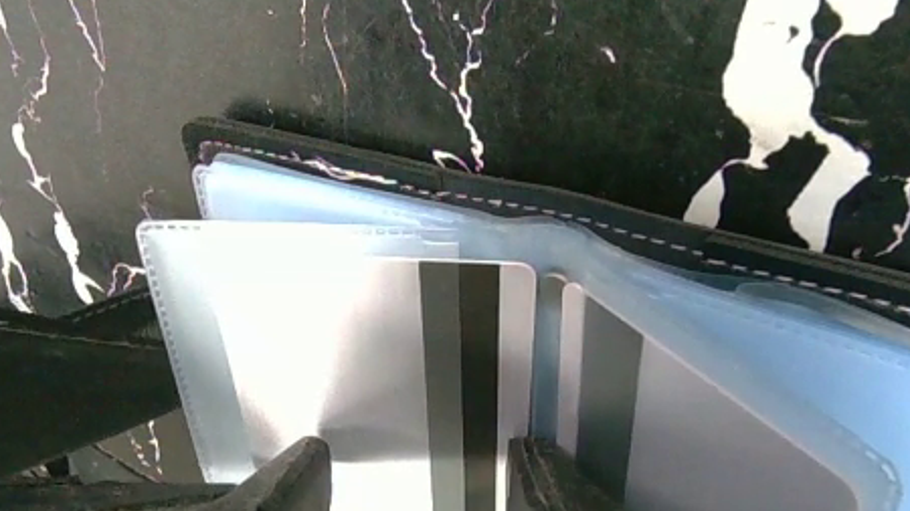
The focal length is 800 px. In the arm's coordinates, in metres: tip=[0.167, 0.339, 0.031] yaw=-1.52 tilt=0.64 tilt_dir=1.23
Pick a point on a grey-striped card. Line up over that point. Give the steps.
Grey-striped card: at (393, 358)
Spot straight below the gripper: (429, 438)
Offset right in the picture ≈ -0.006 m
Offset up in the picture ≈ 0.017 m
Picture right, in the arm's axes = (cos(yaw), sin(yaw)) = (cos(-1.52), sin(-1.52)) = (0.051, -0.999)
Picture up, in the arm's axes = (-sin(yaw), cos(yaw)) = (0.999, 0.051)
Move = offset right · picture right + offset up · picture up = -0.006 · (0.051, -0.999) + 0.017 · (0.999, 0.051) = (0.017, 0.007) m
Goal = tip + move = (0.167, 0.339) + (0.017, 0.007) = (0.184, 0.346) m
Distance to move = √(0.017² + 0.007²) = 0.018 m
Lined up already (within 0.02 m)? 0.018 < 0.02, so yes
